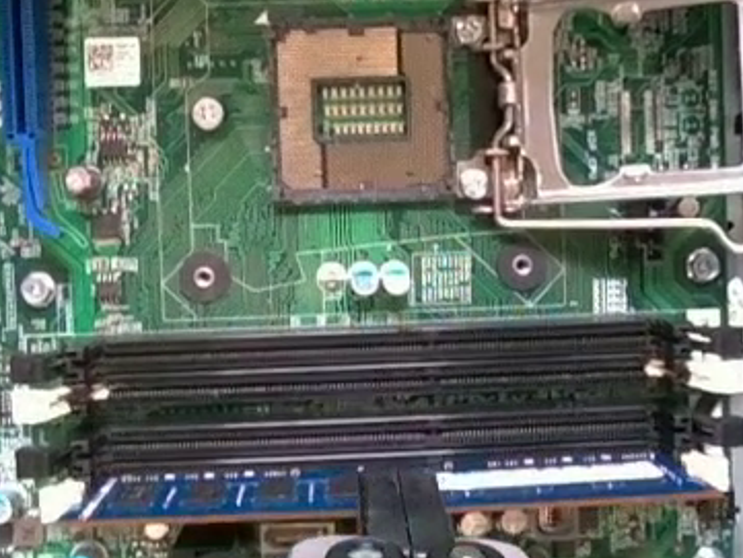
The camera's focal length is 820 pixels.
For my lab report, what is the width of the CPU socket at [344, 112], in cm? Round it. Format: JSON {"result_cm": 4}
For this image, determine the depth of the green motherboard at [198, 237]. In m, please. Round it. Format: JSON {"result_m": 0.19}
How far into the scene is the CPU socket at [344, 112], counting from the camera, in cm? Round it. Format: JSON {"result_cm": 19}
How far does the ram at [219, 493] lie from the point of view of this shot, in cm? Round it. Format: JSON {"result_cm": 18}
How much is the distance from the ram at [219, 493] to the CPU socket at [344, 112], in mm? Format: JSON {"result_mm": 90}
